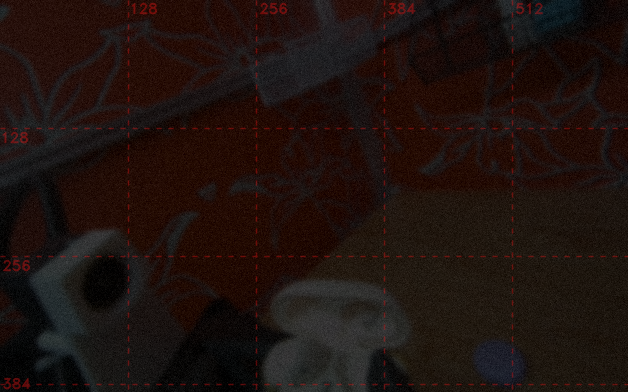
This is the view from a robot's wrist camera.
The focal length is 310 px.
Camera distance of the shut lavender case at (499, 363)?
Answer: It's about 0.346 metres away.
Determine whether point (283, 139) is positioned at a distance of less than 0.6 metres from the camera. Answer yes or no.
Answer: no
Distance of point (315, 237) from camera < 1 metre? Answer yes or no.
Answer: yes
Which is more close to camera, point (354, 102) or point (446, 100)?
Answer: Point (446, 100) is in front.
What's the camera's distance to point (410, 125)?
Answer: Its depth is about 0.809 metres.
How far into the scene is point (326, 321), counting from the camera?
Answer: About 0.120 metres.
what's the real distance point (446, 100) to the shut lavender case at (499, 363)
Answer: I get 0.539 metres.
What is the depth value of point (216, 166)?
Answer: Estimated at 0.630 metres.
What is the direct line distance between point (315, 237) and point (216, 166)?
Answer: Estimated: 0.311 metres.
